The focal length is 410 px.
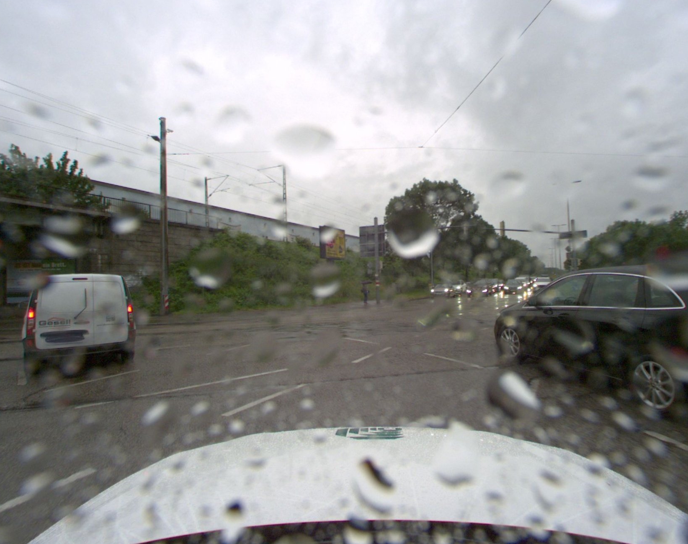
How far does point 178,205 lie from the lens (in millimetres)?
63850

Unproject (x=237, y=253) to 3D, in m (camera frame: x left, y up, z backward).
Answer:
(7.69, 1.34, -30.01)

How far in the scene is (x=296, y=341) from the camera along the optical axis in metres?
9.81

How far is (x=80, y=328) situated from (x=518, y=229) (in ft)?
105

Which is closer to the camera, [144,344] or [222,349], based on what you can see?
[144,344]

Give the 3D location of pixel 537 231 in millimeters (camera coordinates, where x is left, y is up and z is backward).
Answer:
(-15939, 3325, -32742)

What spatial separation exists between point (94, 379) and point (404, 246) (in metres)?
39.7

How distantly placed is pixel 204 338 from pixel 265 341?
99.0 inches

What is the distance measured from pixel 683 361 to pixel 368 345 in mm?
5745

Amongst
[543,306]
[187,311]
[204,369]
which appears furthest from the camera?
[187,311]

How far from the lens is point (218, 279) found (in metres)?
28.3

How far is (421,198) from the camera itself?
153 ft

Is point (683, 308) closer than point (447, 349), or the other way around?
point (683, 308)

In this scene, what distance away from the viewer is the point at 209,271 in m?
28.3

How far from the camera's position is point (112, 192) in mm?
54684

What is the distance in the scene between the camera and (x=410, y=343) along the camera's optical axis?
8.88m

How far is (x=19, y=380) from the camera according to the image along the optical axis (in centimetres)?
694

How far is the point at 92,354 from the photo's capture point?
7473 mm

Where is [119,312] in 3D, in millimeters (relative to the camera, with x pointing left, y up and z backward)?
(4160, -736, -7772)

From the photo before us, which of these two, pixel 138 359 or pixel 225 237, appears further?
pixel 225 237

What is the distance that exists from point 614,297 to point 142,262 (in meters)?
28.8

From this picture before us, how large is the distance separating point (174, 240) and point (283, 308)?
10.3m

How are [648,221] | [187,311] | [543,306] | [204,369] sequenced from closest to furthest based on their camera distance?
[543,306], [204,369], [187,311], [648,221]
